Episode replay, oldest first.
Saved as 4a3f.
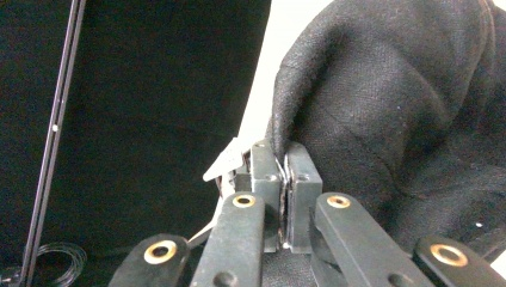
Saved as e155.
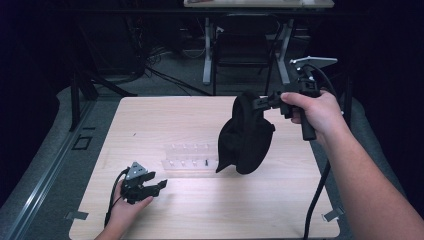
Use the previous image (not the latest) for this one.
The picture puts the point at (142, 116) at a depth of 117.4 cm.
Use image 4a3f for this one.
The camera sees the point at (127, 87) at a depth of 110.3 cm.
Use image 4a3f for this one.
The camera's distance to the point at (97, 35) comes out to 98.7 cm.
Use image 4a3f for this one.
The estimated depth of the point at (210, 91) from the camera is 130.6 cm.
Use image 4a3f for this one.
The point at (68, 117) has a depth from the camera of 102.2 cm.
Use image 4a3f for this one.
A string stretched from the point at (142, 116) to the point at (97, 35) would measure 36.0 cm.
